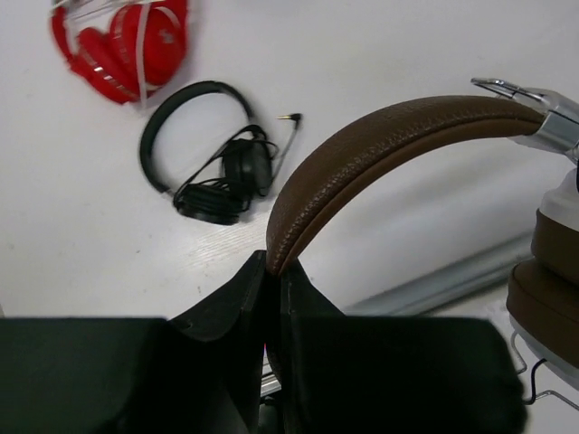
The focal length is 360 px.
Question: Depth reading at point (92, 313)? Use a full sentence.
Answer: Along the camera's viewing axis, point (92, 313) is 455 mm out.

Question: Distance of point (557, 404) from the lens? Use a full sentence.
Answer: Point (557, 404) sits 372 mm from the camera.

Question: Give me the range from the camera to point (465, 161). Use a full sentence.
Answer: Looking through the camera, point (465, 161) is about 391 mm away.

